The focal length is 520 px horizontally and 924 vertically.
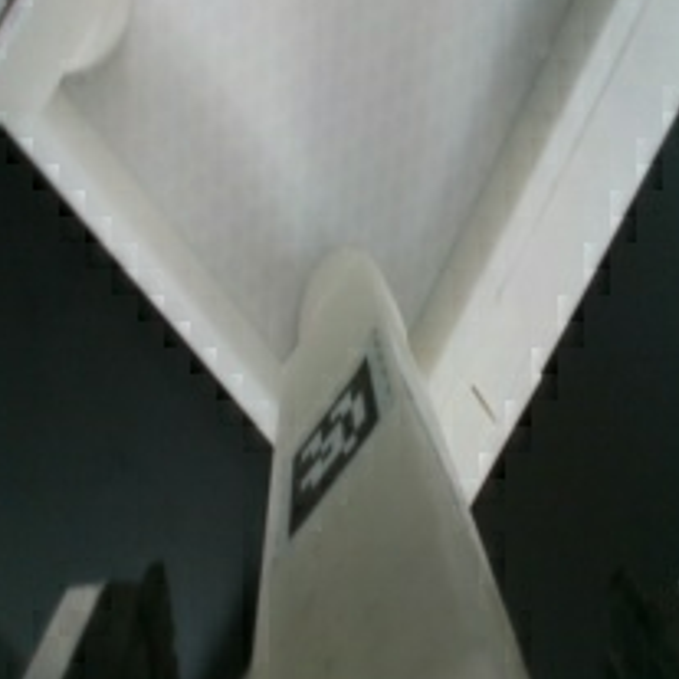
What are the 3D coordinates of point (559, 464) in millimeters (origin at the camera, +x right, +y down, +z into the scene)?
(85, 27, 199)

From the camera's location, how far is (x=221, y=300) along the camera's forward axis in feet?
0.536

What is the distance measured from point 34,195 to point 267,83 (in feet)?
0.245

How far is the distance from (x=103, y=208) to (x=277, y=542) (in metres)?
0.077

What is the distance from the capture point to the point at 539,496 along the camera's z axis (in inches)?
7.89

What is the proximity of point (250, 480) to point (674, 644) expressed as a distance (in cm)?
14.1

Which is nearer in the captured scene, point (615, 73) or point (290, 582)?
point (290, 582)

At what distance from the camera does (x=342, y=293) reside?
0.148 metres

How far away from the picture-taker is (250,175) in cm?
16.5

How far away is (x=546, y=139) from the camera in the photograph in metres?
0.148

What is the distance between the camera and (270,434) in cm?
15.1

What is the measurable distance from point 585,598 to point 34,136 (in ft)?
0.701

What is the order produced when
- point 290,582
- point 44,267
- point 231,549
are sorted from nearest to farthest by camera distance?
point 290,582, point 44,267, point 231,549

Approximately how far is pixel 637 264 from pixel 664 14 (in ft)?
0.191

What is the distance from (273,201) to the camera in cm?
16.7

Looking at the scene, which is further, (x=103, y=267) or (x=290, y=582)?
(x=103, y=267)

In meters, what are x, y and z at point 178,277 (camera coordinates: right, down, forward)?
(-0.045, -0.010, 0.146)

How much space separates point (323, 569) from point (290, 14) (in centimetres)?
11.1

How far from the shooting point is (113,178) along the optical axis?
14.8 cm

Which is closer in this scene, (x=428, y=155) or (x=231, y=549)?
(x=428, y=155)

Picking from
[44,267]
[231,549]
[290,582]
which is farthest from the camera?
[231,549]

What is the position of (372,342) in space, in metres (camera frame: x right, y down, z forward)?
(0.007, 0.000, 0.111)

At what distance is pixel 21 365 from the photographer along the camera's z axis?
17.2 cm
